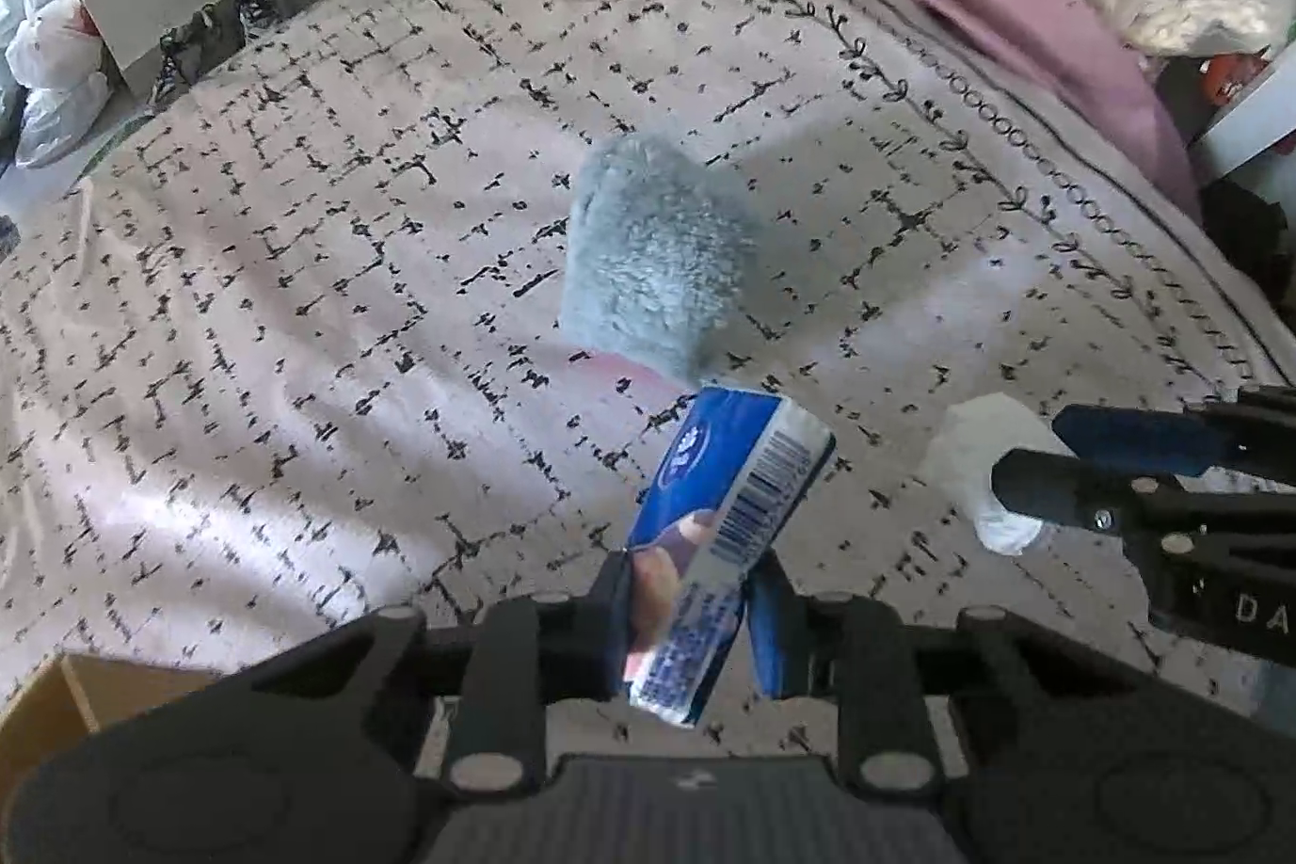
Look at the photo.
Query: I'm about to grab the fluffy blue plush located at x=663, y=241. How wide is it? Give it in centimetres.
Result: 6.0 centimetres
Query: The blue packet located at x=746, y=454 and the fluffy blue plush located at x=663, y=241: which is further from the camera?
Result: The fluffy blue plush
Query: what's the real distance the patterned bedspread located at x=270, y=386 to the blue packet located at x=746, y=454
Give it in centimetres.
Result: 22.8 centimetres
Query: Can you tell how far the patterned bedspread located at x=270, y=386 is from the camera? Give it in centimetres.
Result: 26.3 centimetres
